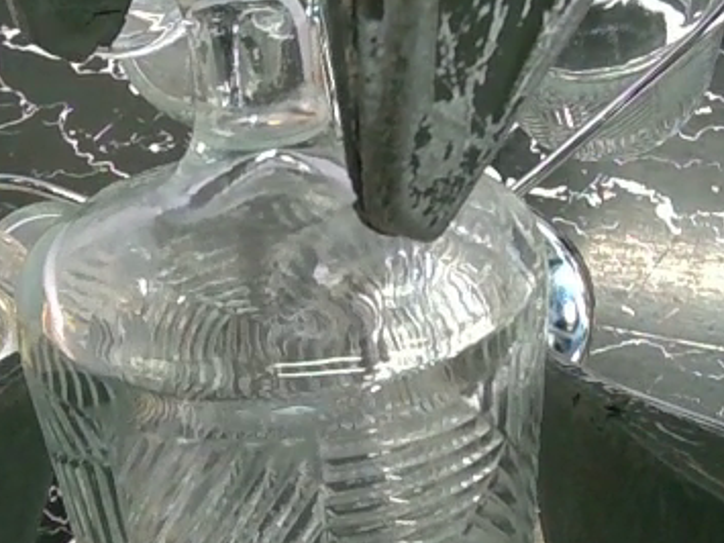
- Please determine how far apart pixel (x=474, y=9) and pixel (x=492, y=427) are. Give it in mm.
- approx 44 mm
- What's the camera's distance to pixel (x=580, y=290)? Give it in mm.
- The camera is 488 mm from pixel (x=580, y=290).
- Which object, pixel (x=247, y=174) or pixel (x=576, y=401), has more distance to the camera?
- Pixel (x=576, y=401) is deeper.
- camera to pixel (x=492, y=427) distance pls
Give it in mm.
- The camera is 87 mm from pixel (x=492, y=427).
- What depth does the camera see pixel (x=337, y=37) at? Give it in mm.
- Estimated at 65 mm.
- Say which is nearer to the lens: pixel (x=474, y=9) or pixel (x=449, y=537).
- Pixel (x=474, y=9) is nearer.
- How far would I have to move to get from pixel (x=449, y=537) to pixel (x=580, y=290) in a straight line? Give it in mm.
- Just about 417 mm.
